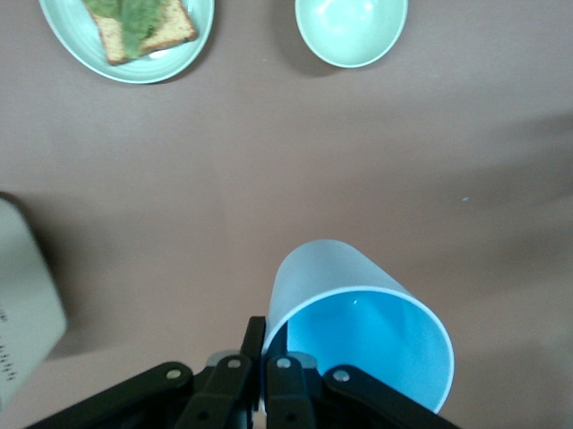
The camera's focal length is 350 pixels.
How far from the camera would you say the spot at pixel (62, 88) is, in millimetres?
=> approximately 451mm
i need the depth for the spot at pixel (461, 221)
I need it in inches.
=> approximately 22.7in
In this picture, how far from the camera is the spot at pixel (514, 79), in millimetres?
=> approximately 513mm
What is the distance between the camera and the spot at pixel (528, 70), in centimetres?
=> approximately 51.0cm
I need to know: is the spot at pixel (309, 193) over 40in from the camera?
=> no
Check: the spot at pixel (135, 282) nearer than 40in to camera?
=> yes
